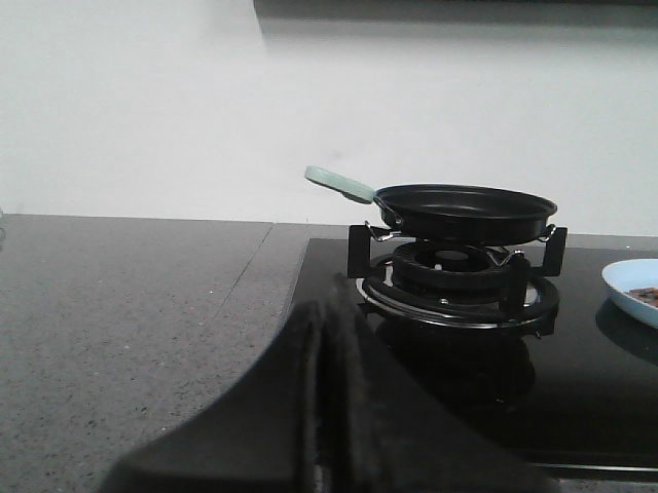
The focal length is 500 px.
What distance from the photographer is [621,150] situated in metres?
0.71

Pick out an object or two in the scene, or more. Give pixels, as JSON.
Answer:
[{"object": "frying pan", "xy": [465, 211]}]

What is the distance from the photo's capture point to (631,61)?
68.1cm

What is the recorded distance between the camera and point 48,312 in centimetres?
43.3

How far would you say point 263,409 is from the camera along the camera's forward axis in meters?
0.07

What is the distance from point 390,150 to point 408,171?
0.04 m

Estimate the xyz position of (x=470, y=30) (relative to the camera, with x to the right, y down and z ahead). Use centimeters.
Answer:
(18.7, -25.8, 67.5)

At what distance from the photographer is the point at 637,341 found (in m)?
0.39

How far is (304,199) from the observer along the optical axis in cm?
74.9

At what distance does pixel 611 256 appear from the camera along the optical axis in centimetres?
61.2

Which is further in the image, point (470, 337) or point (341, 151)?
point (341, 151)

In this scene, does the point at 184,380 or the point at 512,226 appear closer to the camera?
the point at 184,380

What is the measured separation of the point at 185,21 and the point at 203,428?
0.71m

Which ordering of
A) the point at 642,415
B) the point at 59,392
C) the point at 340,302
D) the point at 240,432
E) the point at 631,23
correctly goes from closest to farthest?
the point at 240,432, the point at 340,302, the point at 642,415, the point at 59,392, the point at 631,23

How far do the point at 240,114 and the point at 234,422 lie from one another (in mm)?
684

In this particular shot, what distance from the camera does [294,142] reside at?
72.4 centimetres

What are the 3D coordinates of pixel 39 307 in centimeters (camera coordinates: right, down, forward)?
(-25.2, 7.3, 44.2)

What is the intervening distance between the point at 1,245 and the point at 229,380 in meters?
0.45
